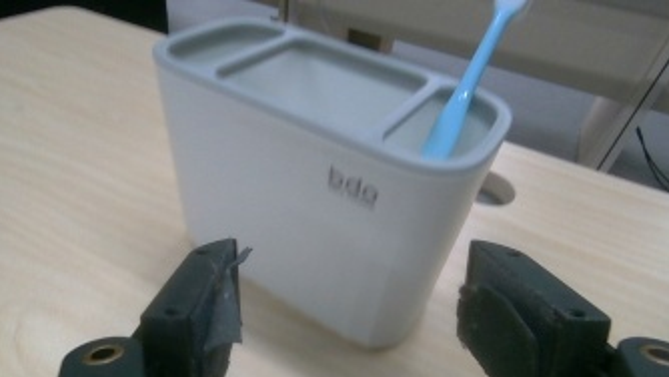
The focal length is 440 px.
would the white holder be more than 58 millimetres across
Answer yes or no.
yes
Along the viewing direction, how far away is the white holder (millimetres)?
Roughly 186 millimetres from the viewpoint.
